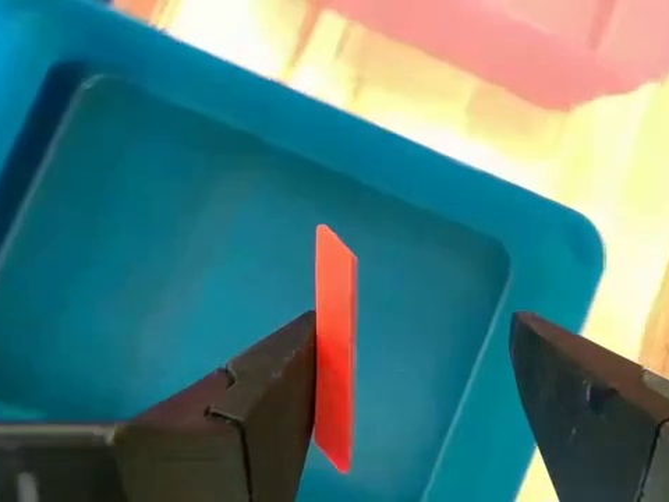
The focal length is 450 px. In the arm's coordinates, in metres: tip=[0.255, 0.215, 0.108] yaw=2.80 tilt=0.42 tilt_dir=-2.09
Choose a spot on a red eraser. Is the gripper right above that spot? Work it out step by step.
Red eraser: pixel (336, 342)
Spot straight below the gripper: (388, 306)
Error right in the picture ≈ -0.021 m
Error up in the picture ≈ 0.000 m
Picture right, in the arm's axes = (cos(yaw), sin(yaw)) = (cos(2.80), sin(2.80)) = (-0.942, 0.335)
Picture up, in the arm's axes = (-sin(yaw), cos(yaw)) = (-0.335, -0.942)
Move = error right × picture right + error up × picture up = -0.021 × (-0.942, 0.335) + 0.000 × (-0.335, -0.942) = (0.020, -0.007) m
Goal = tip + move = (0.255, 0.215) + (0.020, -0.007) = (0.275, 0.208) m
Length of the move = √(0.020² + (-0.007)²) = 0.021 m
Lined up (within 0.02 m)? 0.021 ≥ 0.02, so no
